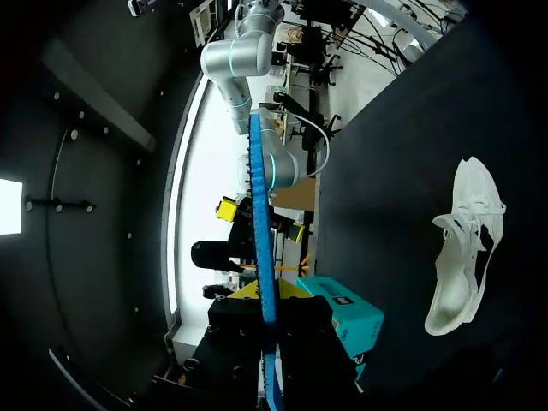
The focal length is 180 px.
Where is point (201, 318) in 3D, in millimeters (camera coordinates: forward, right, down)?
(3069, -1473, 2270)

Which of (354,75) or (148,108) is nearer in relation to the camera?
(354,75)

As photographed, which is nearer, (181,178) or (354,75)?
(354,75)

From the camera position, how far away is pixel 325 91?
2866mm

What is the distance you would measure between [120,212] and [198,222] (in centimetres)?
148.3

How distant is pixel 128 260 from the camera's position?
236.2 cm

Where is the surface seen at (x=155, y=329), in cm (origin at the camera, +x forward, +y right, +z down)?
(258.3, -246.0, 250.8)

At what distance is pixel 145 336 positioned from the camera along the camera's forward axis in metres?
2.299

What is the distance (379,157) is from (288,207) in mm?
2077

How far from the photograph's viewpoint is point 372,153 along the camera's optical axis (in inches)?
20.33

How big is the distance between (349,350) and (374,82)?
2.276 meters

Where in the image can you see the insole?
[261,247]

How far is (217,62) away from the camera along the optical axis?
1.062 feet

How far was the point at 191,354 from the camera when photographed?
239.1 centimetres

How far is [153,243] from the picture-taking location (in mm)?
2738

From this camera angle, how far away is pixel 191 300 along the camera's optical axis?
3.077m

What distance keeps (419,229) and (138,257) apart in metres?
3.791

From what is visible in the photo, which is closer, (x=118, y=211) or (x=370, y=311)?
(x=370, y=311)
